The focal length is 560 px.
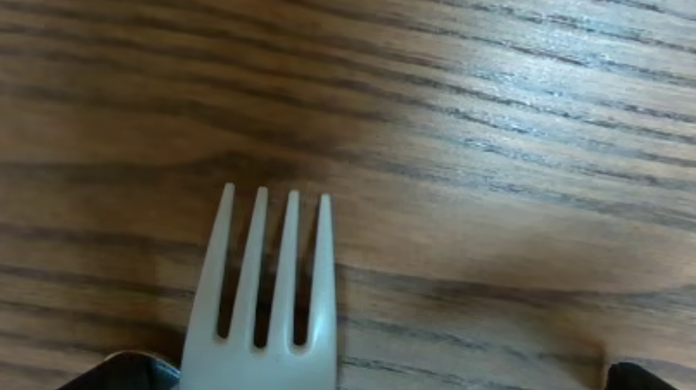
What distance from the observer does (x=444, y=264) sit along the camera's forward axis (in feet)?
0.310

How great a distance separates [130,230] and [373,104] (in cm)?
4.6

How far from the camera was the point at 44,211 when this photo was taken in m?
0.096

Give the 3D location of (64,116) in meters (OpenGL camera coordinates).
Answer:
(-0.045, 0.013, -0.091)

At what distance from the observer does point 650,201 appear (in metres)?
0.090

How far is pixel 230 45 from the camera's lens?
0.286 feet

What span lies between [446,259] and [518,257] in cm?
1.2

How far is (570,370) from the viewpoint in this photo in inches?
3.87

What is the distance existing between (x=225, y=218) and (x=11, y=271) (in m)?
0.039

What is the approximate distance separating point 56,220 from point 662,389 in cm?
9.9

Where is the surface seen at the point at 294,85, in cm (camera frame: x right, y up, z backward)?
(-0.8, 1.7, -8.8)

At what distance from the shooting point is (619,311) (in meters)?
0.095

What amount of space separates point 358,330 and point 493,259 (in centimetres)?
2.6

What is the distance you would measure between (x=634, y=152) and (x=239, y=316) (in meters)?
0.070

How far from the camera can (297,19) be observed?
85mm

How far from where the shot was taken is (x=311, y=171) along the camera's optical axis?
92 millimetres

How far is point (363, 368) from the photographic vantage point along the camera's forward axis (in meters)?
0.100

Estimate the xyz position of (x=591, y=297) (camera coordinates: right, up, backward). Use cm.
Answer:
(4.2, -1.8, -9.5)
